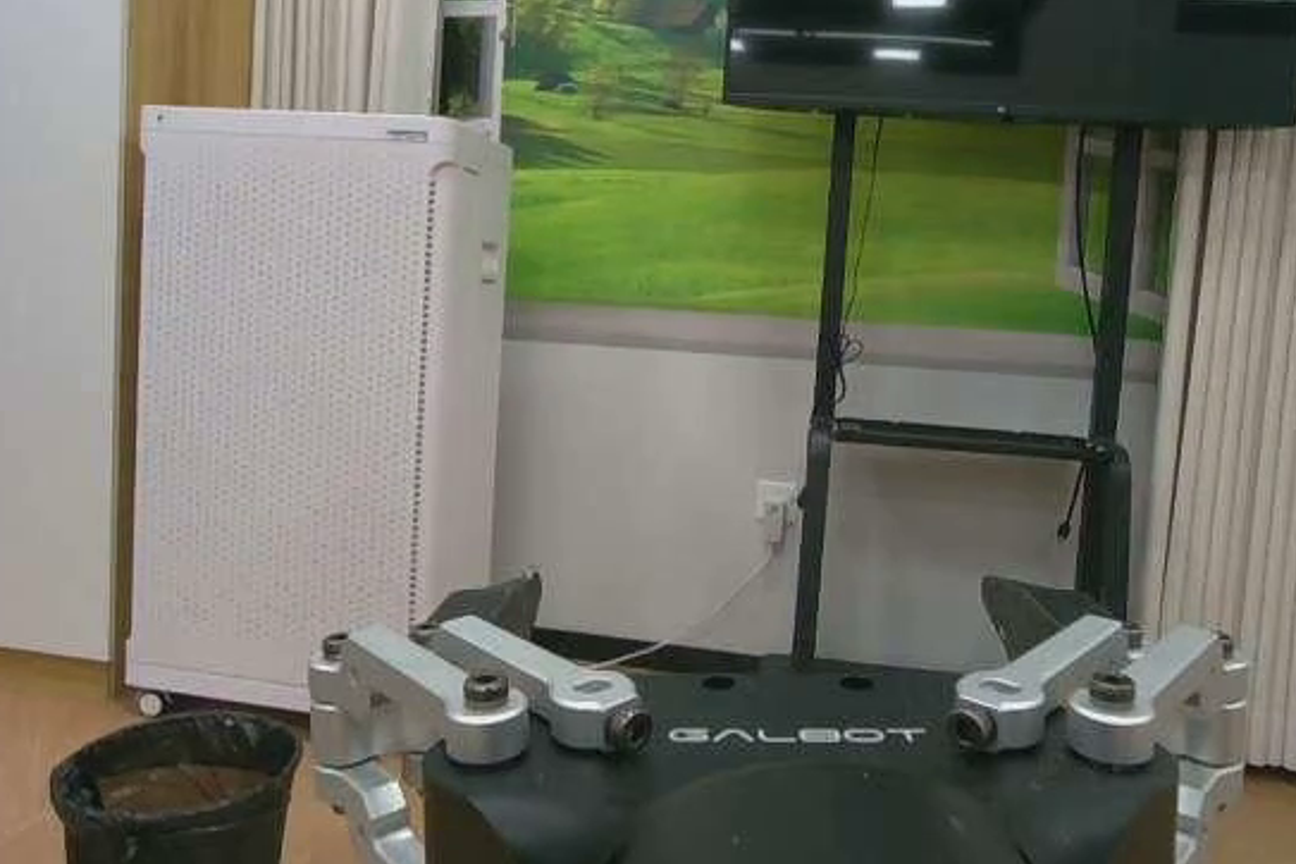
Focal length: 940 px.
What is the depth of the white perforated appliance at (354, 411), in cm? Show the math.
Physical span ≈ 59.6 cm
Edges: (138, 404), (494, 417)
Span in pixels = √((494 - 138)² + (417 - 404)²) = 356 px
Depth = focal length × physical span / span in pixels = 940 × 59.6 / 356 = 157.4 cm
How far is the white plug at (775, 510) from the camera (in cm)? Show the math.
Physical span ≈ 13.3 cm
Edges: (772, 545), (778, 481)
Span in pixels = √((778 - 772)² + (545 - 481)²) = 64 px
Depth = focal length × physical span / span in pixels = 940 × 13.3 / 64 = 195.3 cm
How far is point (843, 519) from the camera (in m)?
1.933
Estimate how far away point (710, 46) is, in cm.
189.7
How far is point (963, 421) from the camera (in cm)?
188.8
